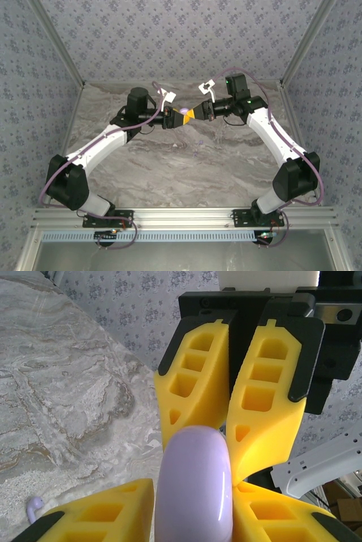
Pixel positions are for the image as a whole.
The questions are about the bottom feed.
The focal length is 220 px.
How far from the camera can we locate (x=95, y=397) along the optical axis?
1.507 ft

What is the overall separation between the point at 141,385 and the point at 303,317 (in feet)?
1.711

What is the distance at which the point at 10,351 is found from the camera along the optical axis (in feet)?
1.291

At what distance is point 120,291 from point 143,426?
41.7 cm

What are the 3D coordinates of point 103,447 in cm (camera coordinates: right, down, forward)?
(-13.9, 7.4, 40.4)

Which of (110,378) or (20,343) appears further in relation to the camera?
(110,378)

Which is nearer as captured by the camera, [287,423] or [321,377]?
[287,423]

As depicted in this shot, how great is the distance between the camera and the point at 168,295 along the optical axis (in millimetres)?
613

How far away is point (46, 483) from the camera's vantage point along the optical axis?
0.310m

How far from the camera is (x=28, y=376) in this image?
38.7cm

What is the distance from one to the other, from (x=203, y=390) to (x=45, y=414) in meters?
0.364

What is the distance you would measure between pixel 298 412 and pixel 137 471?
38.7 centimetres

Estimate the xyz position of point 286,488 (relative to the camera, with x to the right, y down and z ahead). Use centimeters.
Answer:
(19.8, 15.2, 40.8)

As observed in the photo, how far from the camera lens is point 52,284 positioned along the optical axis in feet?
1.951

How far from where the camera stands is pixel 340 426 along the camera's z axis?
66.5 centimetres

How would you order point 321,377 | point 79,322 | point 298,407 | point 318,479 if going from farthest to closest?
point 79,322 > point 318,479 > point 321,377 > point 298,407

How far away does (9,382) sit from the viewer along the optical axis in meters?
0.360
